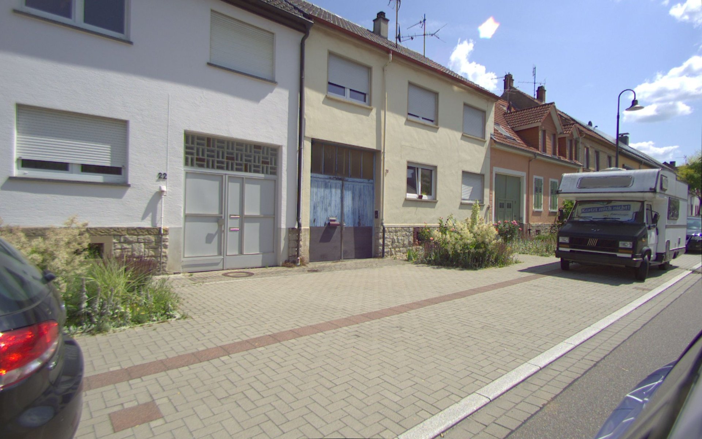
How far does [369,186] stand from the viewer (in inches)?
492

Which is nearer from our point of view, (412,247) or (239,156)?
(239,156)

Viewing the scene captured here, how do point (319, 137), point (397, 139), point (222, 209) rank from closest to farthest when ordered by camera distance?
point (222, 209) < point (319, 137) < point (397, 139)

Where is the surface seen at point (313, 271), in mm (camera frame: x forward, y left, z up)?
(9354, 832, -1389)

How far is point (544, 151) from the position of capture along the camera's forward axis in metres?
19.6

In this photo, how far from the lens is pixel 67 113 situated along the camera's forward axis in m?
7.20

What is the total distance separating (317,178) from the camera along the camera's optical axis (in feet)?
36.5

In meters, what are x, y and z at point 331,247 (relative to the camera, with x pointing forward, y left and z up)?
(11.40, 0.47, -0.96)

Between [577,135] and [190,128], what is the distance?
77.9 feet

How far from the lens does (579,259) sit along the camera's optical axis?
9.48 meters

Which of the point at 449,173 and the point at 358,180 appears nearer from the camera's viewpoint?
the point at 358,180

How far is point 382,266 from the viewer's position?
10187 mm

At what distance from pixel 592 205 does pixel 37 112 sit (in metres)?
13.1

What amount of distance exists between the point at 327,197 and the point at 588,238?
23.5 feet

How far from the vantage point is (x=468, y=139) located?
15748 millimetres

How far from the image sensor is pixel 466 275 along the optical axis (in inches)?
343

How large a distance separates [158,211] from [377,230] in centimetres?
691

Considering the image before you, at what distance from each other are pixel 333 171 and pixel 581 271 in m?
7.42

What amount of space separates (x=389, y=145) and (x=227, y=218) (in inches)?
241

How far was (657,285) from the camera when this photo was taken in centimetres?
789

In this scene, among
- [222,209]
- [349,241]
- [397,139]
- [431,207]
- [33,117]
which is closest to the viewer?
[33,117]

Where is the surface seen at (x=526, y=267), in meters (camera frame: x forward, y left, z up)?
(10.21, -5.07, -1.41)

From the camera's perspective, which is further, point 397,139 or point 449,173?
point 449,173
